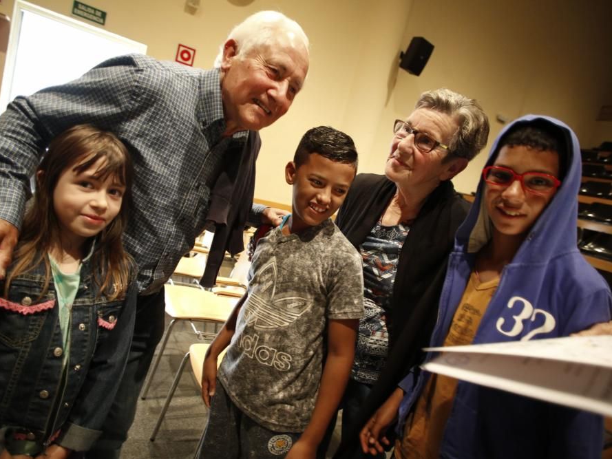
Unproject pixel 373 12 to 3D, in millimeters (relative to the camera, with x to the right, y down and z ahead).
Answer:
(988, -3185, 5429)

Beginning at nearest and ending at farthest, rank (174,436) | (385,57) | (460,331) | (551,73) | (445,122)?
(460,331) → (445,122) → (174,436) → (385,57) → (551,73)

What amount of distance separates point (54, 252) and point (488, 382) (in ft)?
3.42

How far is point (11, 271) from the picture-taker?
88 centimetres

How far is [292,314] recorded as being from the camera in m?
1.07

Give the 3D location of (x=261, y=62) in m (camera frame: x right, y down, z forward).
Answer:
(-0.13, -0.51, 1.11)

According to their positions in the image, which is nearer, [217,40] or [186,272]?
[186,272]

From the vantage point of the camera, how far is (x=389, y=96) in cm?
601

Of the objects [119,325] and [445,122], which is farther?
[445,122]

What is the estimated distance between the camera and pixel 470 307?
105 cm

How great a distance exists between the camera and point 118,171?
99 centimetres

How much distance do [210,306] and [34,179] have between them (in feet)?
5.72

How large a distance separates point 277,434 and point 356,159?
2.77 ft

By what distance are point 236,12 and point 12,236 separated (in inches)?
183

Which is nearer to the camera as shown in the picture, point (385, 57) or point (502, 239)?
point (502, 239)

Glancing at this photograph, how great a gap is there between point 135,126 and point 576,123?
1159 cm

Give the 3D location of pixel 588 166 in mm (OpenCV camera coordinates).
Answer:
(6722, -1508, 8948)

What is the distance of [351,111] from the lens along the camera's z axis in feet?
18.2

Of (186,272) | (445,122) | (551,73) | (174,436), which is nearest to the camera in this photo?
(445,122)

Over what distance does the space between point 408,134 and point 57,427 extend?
1475 mm

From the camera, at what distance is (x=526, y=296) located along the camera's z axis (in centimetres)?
91

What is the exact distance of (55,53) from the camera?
3.93 meters

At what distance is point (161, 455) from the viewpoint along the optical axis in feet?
6.90
